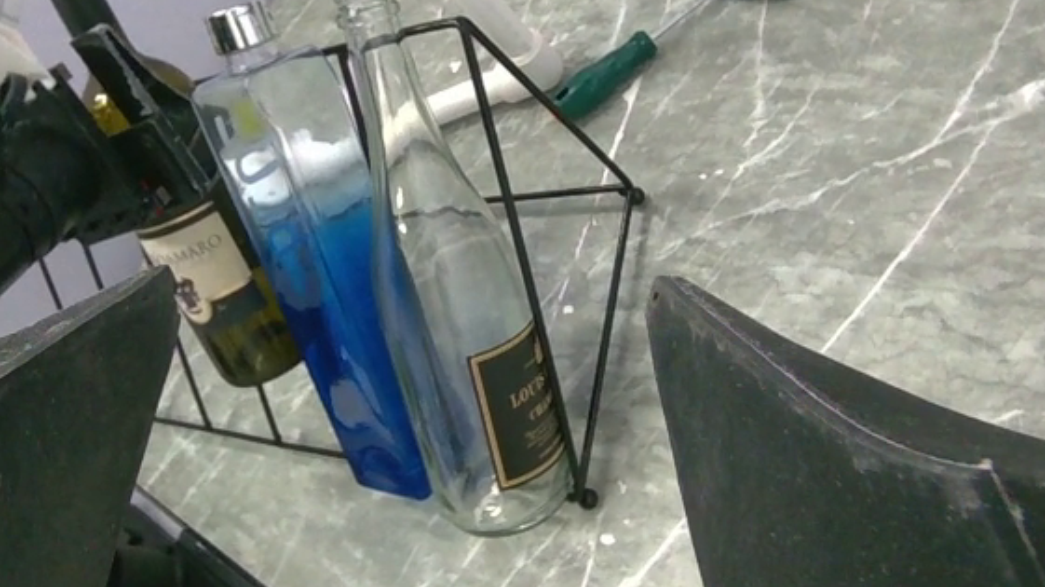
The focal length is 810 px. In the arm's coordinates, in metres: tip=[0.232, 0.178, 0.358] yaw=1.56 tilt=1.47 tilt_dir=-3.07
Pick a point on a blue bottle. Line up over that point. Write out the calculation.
Blue bottle: pixel (269, 107)
Where the gripper would land: (853, 547)
Gap right in the picture ≈ -0.195 m
Gap up in the picture ≈ 0.209 m
Picture right, in the arm's axes = (cos(yaw), sin(yaw)) = (cos(1.56), sin(1.56)) = (0.011, 1.000)
Picture up, in the arm's axes = (-sin(yaw), cos(yaw)) = (-1.000, 0.011)
Move = gap right * picture right + gap up * picture up = -0.195 * (0.011, 1.000) + 0.209 * (-1.000, 0.011) = (-0.211, -0.193) m
Goal = tip + move = (0.232, 0.178) + (-0.211, -0.193) = (0.021, -0.015) m
Length of the move = sqrt((-0.211)^2 + (-0.193)^2) = 0.286 m
Already lined up (within 0.02 m)? 0.286 >= 0.02, so no
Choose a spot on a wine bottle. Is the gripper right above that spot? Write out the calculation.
Wine bottle: pixel (472, 351)
Where the gripper would land: (853, 547)
Gap right in the picture ≈ -0.131 m
Gap up in the picture ≈ 0.088 m
Picture right, in the arm's axes = (cos(yaw), sin(yaw)) = (cos(1.56), sin(1.56)) = (0.011, 1.000)
Picture up, in the arm's axes = (-sin(yaw), cos(yaw)) = (-1.000, 0.011)
Move = gap right * picture right + gap up * picture up = -0.131 * (0.011, 1.000) + 0.088 * (-1.000, 0.011) = (-0.089, -0.130) m
Goal = tip + move = (0.232, 0.178) + (-0.089, -0.130) = (0.143, 0.048) m
Length of the move = sqrt((-0.089)^2 + (-0.130)^2) = 0.158 m
Lined up (within 0.02 m)? 0.158 >= 0.02, so no
